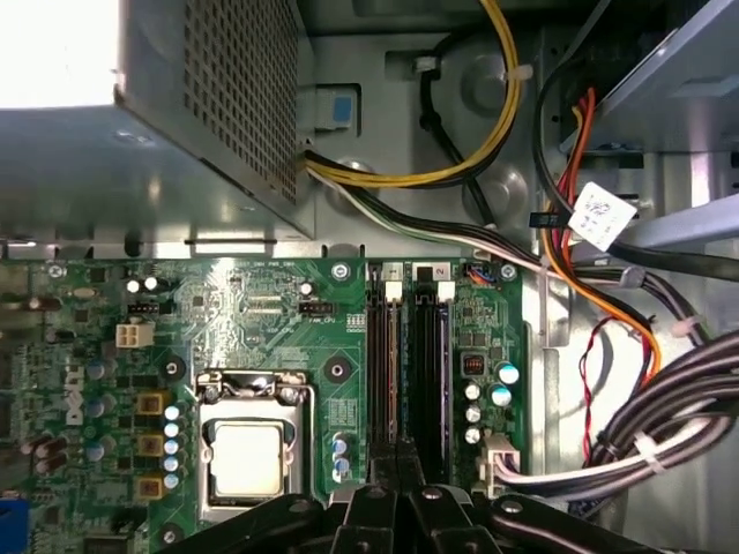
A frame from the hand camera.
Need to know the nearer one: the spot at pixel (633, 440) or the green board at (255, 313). spot at pixel (633, 440)
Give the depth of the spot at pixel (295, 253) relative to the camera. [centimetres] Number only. 21.0
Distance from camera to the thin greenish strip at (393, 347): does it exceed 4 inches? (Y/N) Y
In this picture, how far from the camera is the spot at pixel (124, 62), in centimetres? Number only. 6.4
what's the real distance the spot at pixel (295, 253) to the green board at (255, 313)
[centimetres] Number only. 3.2
